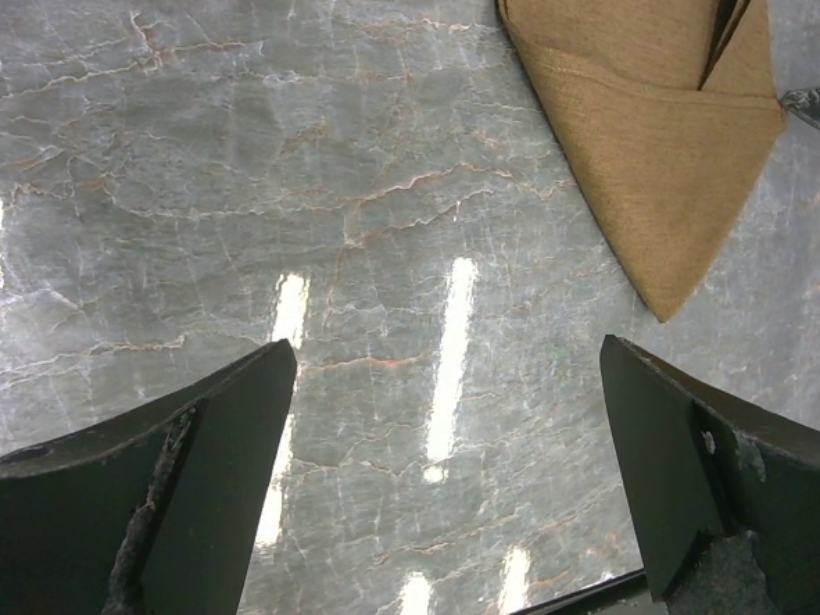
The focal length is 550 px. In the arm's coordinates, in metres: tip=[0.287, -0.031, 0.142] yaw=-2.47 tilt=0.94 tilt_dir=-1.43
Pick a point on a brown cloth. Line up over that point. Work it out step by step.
Brown cloth: at (643, 45)
Spot straight below the gripper: (290, 298)
Error right in the picture ≈ 0.254 m
Error up in the picture ≈ 0.159 m
Picture right, in the arm's axes = (cos(yaw), sin(yaw)) = (cos(-2.47), sin(-2.47)) = (-0.783, -0.622)
Picture up, in the arm's axes = (-sin(yaw), cos(yaw)) = (0.622, -0.783)
Move = error right × picture right + error up × picture up = 0.254 × (-0.783, -0.622) + 0.159 × (0.622, -0.783) = (-0.100, -0.282) m
Goal = tip + move = (0.287, -0.031) + (-0.100, -0.282) = (0.187, -0.313) m
Distance to move = √((-0.100)² + (-0.282)²) = 0.299 m
Lined up already (within 0.02 m)? 0.299 ≥ 0.02, so no
